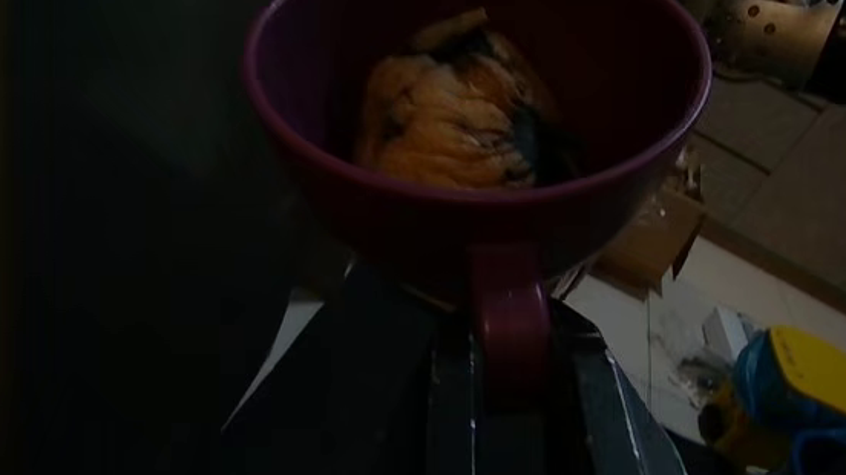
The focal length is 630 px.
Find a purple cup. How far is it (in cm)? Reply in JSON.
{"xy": [480, 224], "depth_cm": 10.2}
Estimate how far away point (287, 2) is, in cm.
13.0
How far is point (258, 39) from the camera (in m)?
0.117
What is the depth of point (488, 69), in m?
0.166
